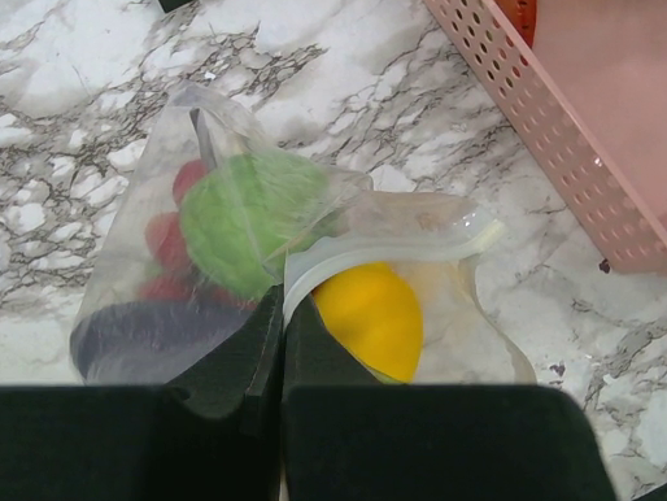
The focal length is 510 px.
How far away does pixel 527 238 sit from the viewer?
1.196 feet

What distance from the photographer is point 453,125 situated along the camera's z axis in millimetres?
376

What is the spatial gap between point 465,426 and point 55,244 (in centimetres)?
39.9

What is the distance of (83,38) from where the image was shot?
389mm

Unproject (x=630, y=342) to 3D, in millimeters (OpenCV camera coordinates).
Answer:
(202, 62, 355)

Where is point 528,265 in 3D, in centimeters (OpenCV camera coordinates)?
(13.7, 1.0, 36.2)

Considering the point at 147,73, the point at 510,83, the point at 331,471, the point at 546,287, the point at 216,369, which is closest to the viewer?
the point at 331,471

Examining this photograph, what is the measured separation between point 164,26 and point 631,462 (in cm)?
46.0

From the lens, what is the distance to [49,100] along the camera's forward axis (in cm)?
38.3

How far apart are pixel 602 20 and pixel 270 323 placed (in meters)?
0.395

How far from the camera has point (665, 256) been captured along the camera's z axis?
0.288m

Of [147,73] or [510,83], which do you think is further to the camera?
[147,73]

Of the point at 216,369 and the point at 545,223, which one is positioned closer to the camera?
the point at 216,369

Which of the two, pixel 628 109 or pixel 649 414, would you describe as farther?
pixel 628 109

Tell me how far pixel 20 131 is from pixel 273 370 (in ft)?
1.282

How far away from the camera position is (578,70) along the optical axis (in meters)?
0.377

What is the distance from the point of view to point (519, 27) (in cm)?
36.4

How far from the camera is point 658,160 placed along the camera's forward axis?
1.208 feet

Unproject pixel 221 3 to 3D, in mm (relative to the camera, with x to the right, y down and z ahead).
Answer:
(-89, -196, 391)

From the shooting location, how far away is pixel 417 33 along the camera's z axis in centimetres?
38.6

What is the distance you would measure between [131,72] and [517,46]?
0.280 meters

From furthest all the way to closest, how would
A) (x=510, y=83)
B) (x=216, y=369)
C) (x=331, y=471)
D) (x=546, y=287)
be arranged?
(x=546, y=287)
(x=510, y=83)
(x=216, y=369)
(x=331, y=471)

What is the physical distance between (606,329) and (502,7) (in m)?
0.236
